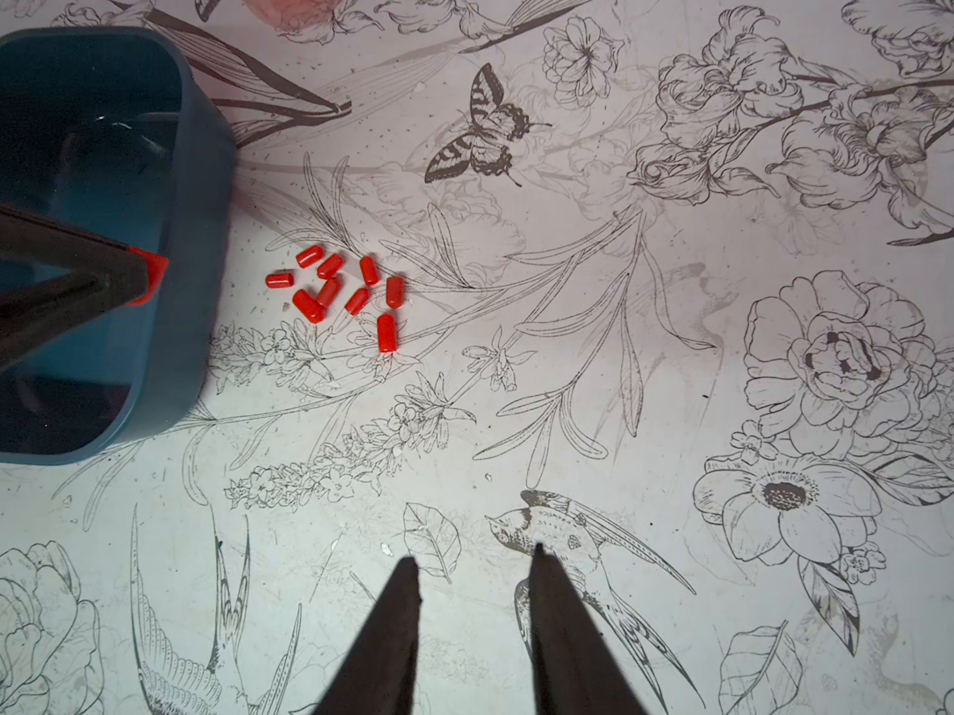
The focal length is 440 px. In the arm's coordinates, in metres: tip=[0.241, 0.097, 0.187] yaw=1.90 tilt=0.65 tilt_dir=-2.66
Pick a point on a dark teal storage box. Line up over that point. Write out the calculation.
Dark teal storage box: pixel (86, 133)
Where the gripper would land: (510, 476)
Error right in the image ~ -0.324 m
Error up in the image ~ 0.230 m
Image right, in the arm's axes = (cos(yaw), sin(yaw)) = (cos(1.90), sin(1.90)) = (-0.323, 0.946)
Image up, in the arm's axes = (-sin(yaw), cos(yaw)) = (-0.946, -0.323)
Move = error right * image right + error up * image up = -0.324 * (-0.323, 0.946) + 0.230 * (-0.946, -0.323) = (-0.113, -0.381) m
Target = tip + move = (0.241, 0.097) + (-0.113, -0.381) = (0.128, -0.284) m
Length of the move = sqrt((-0.113)**2 + (-0.381)**2) = 0.397 m
Lined up before the move (within 0.02 m)? 0.397 >= 0.02, so no
